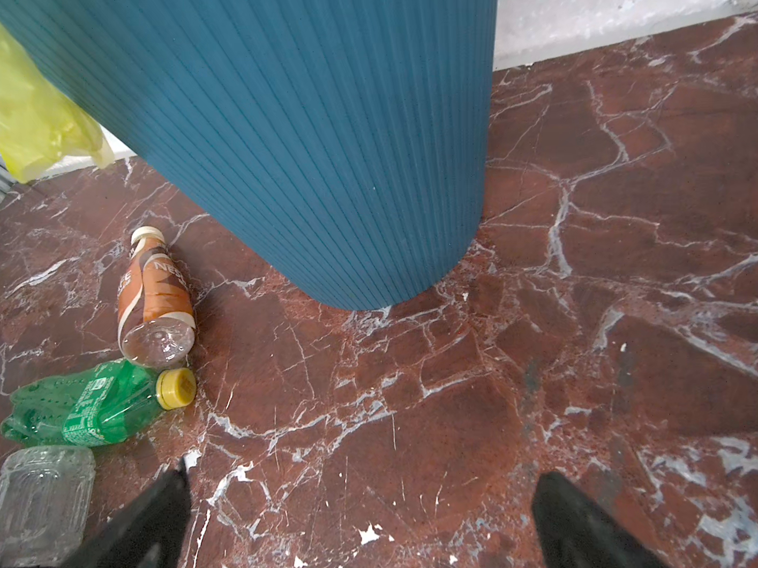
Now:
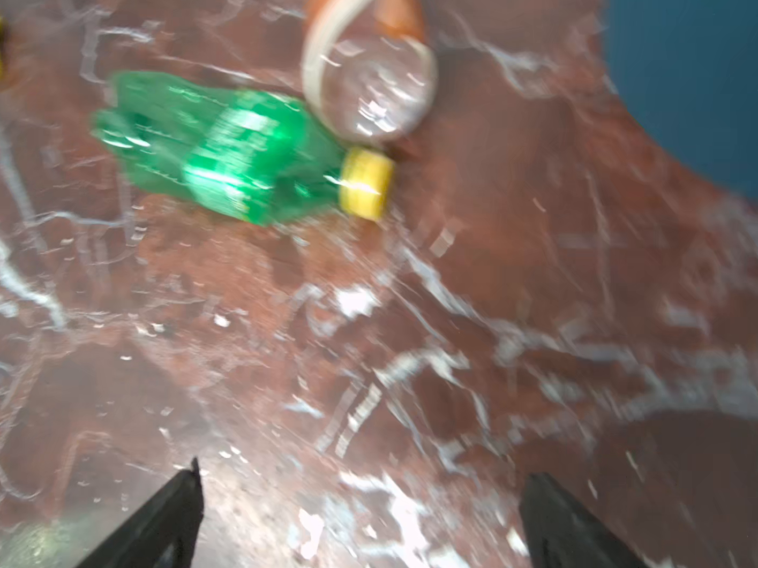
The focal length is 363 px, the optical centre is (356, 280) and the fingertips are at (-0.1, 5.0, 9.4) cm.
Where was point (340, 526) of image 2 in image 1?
out of view
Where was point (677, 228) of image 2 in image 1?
[332, 336]
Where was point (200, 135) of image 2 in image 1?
[70, 406]
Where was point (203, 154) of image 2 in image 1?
[73, 417]
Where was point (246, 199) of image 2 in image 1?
[103, 432]
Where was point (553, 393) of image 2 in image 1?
[297, 457]
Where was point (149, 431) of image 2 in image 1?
out of view
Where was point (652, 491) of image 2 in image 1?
[352, 485]
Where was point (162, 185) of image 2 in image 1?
[51, 447]
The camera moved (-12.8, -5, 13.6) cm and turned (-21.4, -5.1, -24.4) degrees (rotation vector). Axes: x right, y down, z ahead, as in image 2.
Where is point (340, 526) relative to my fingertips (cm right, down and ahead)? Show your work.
Match in image 1: out of view, so can't triangulate
Estimated depth ≈ 16.5 cm
Right of the camera ≈ -0.7 cm
Down from the camera ≈ 10.5 cm
From the fingertips = (right, down, depth) − fingertips = (-0.7, 10.5, 16.5) − (-0.1, 5.0, 9.4) = (-0.6, 5.5, 7.1) cm
Between the fingers? no
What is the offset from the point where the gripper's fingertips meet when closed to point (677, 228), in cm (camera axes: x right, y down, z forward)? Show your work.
Match in image 1: (332, 336)
Lens distortion: small
Corrected for the turn = (332, 336) rotated by (21.4, 5.1, 24.4) degrees = (371, 194)
Shift in x = 371 − 677 = -306 px
Pixels from centre = 371 − 356 = 15 px
Depth = (focal length × move right − pixels from centre × move ahead) / shift = (363 × (-12.8) − 15 × 13.6) / (-306) = (-4646.4 − 204) / (-306) = -4850.4 / (-306) = 15.9 cm
Right of the camera ≈ 14.2 cm
Down from the camera ≈ -2.1 cm
From the fingertips = (right, down, depth) − fingertips = (14.2, -2.1, 15.9) − (-0.1, 5.0, 9.4) = (14.3, -7.1, 6.5) cm
Between the fingers? no
